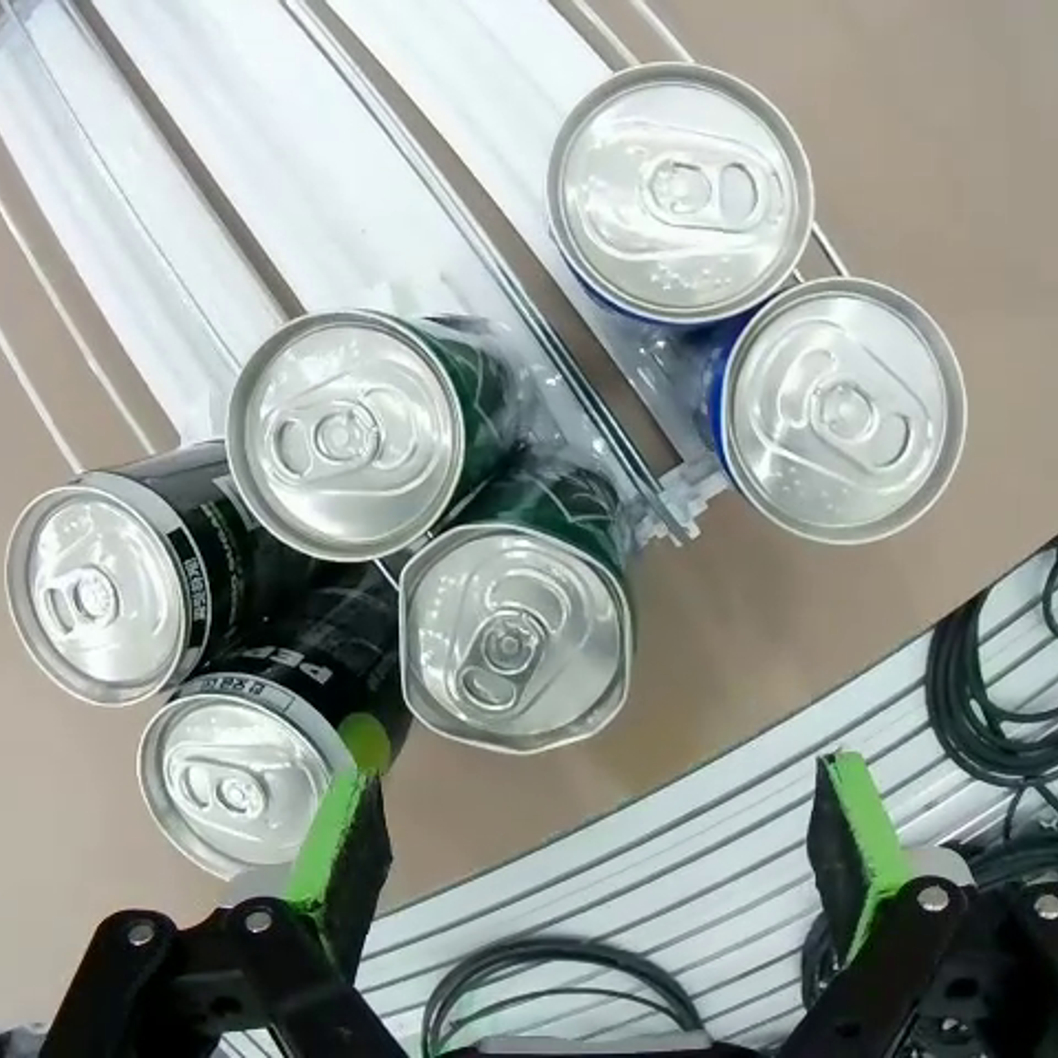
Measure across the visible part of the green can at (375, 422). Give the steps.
Physical span ≈ 4.8 cm
Edge pixels: (375, 314), (375, 556)
Span in the image = 556 - 314 = 242 px
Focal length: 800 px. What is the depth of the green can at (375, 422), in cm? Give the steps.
Depth = focal length × physical span / span in the image = 800 × 4.8 / 242 = 15.9 cm
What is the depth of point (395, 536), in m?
0.16
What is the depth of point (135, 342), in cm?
30.3
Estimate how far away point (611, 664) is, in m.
0.16
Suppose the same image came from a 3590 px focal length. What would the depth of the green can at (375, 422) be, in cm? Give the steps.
Depth = focal length × physical span / span in the image = 3590 × 4.8 / 242 = 71.2 cm
